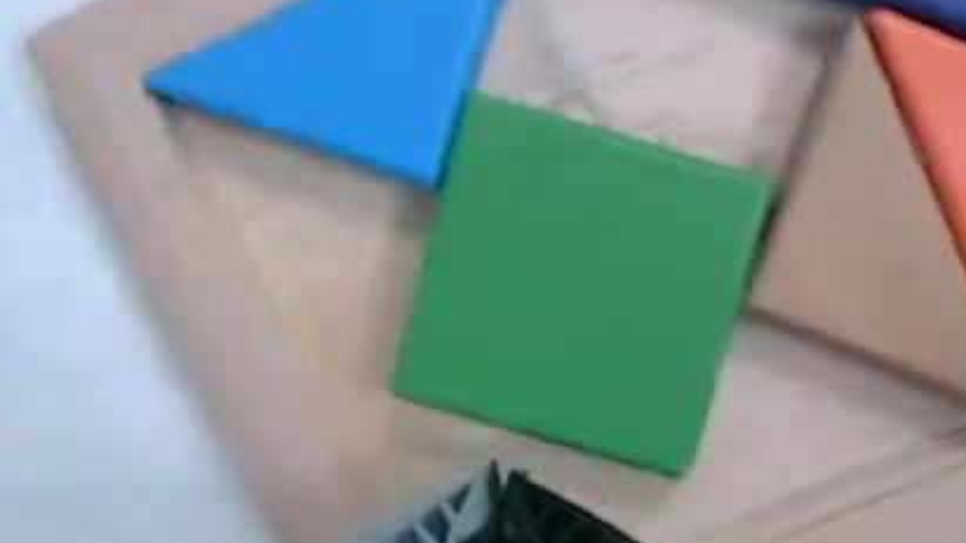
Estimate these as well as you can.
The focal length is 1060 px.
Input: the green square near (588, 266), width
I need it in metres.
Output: about 0.034 metres
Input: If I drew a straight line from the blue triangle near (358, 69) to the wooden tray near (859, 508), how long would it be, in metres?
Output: about 0.077 metres
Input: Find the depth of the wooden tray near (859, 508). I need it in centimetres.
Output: about 12.6 centimetres
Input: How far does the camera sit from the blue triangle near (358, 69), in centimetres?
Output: about 11.5 centimetres
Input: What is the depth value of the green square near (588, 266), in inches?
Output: about 4.6 inches
